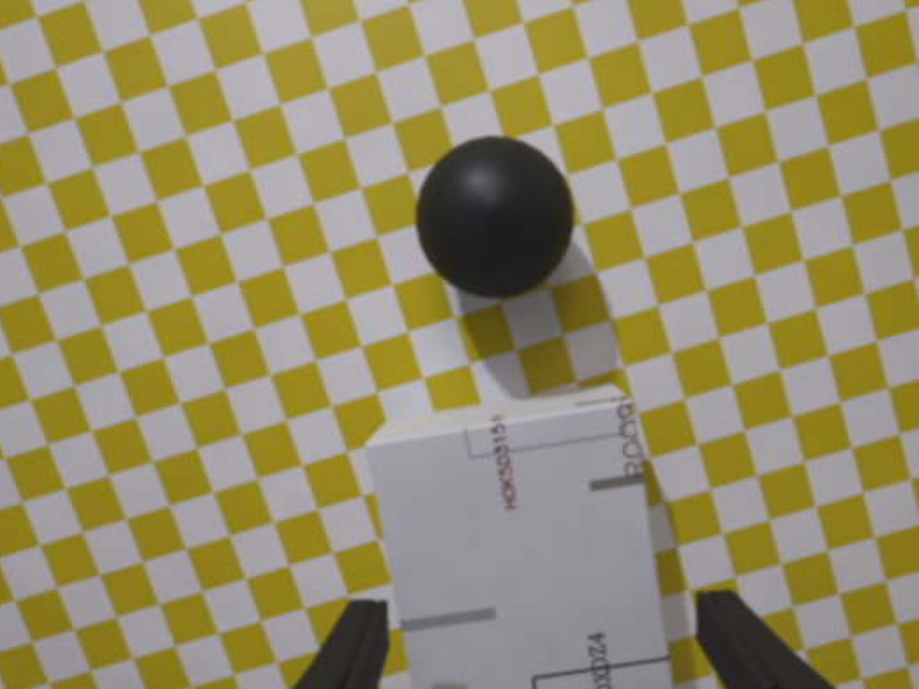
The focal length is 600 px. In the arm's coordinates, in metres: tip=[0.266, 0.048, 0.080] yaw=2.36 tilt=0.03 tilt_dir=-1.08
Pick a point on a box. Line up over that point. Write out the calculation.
Box: at (524, 573)
Where the gripper would land: (536, 567)
Gap right in the image ~ -0.004 m
Gap up in the image ~ -0.002 m
Image right, in the arm's axes = (cos(yaw), sin(yaw)) = (cos(2.36), sin(2.36)) = (-0.710, 0.704)
Image up, in the arm's axes = (-sin(yaw), cos(yaw)) = (-0.704, -0.710)
Move = gap right * image right + gap up * image up = -0.004 * (-0.710, 0.704) + (-0.002) * (-0.704, -0.710) = (0.004, -0.001) m
Goal = tip + move = (0.266, 0.048) + (0.004, -0.001) = (0.270, 0.047) m
Length of the move = sqrt(0.004**2 + (-0.001)**2) = 0.004 m
Lined up before the move (within 0.02 m)? 0.004 < 0.02, so yes
